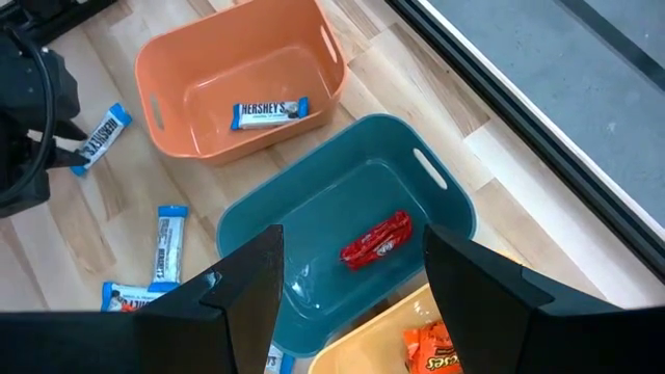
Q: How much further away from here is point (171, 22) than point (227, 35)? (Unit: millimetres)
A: 76
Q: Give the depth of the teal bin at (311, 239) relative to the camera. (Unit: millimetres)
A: 363
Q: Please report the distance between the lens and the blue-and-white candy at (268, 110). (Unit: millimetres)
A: 396
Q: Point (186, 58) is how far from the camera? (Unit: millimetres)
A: 389
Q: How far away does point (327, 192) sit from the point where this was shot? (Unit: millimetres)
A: 374
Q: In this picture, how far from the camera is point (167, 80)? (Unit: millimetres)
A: 388
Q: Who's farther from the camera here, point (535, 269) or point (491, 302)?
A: point (535, 269)
